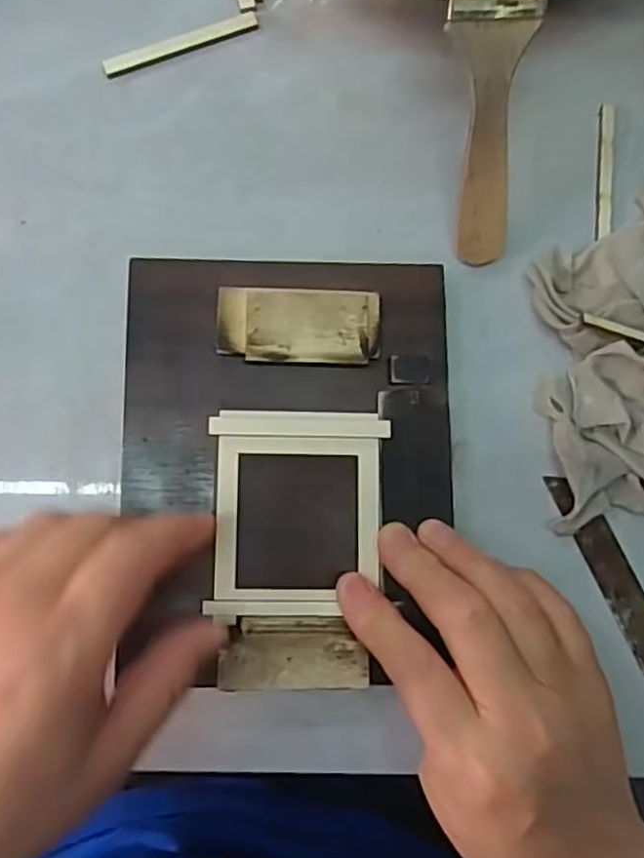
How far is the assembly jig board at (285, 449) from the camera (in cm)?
29.8
